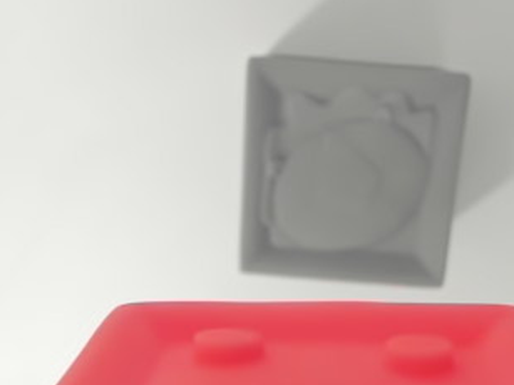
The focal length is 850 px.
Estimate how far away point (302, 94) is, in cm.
20.6
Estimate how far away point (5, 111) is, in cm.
26.0
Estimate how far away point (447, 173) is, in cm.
21.1
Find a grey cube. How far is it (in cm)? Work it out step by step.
Position in the image: (354, 144)
Edge pixels: (342, 277), (360, 62)
Size in pixels = √((360 - 342)² + (277 - 62)²) = 216 px
Real size ≈ 5.4 cm
Depth = focal length × real size / size in pixels = 850 × 5.4 / 216 = 21.2 cm
